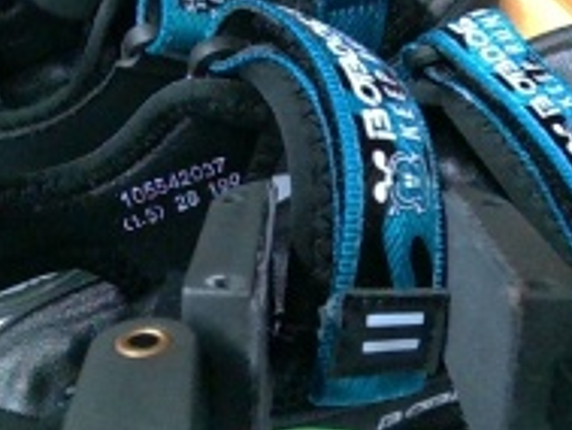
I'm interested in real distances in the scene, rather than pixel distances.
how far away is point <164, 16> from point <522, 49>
around 2.8 inches
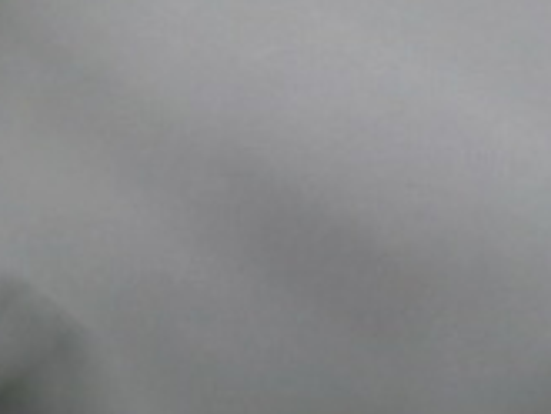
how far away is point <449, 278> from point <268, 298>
around 1.3 inches
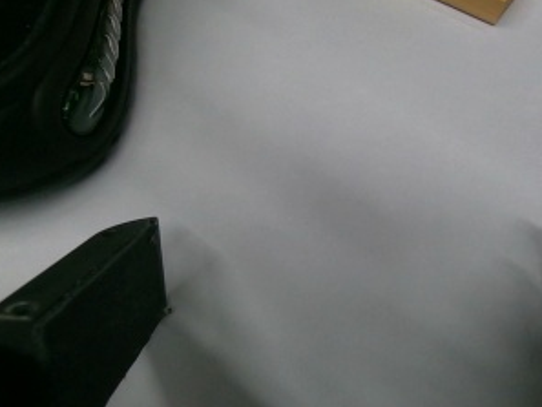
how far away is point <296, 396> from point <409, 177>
around 3.1 inches
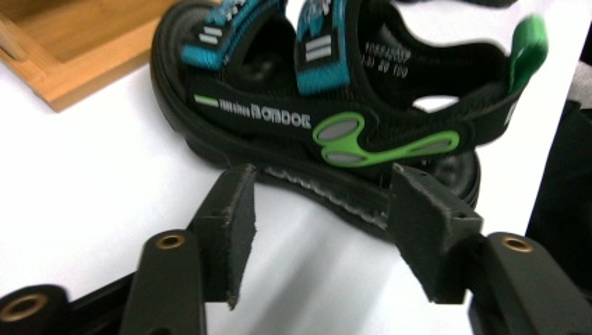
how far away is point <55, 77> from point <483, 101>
around 8.3 inches
